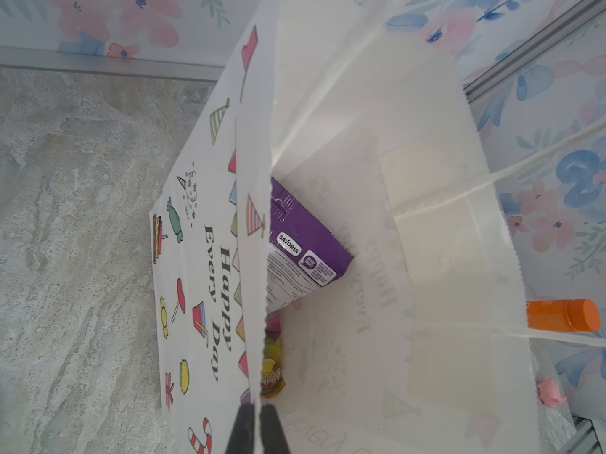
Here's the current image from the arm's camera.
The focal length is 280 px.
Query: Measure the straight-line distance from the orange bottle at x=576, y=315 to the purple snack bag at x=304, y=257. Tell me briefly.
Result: The orange bottle at x=576, y=315 and the purple snack bag at x=304, y=257 are 58.5 cm apart.
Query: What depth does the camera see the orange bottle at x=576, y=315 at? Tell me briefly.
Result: Looking through the camera, the orange bottle at x=576, y=315 is about 49.3 cm away.
